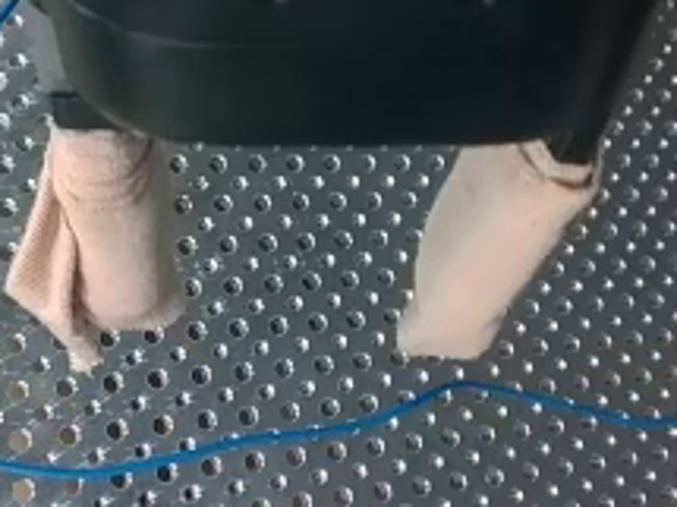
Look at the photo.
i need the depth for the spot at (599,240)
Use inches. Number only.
20.9

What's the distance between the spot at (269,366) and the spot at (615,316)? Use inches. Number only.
7.8

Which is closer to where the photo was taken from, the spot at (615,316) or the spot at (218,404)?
spot at (218,404)

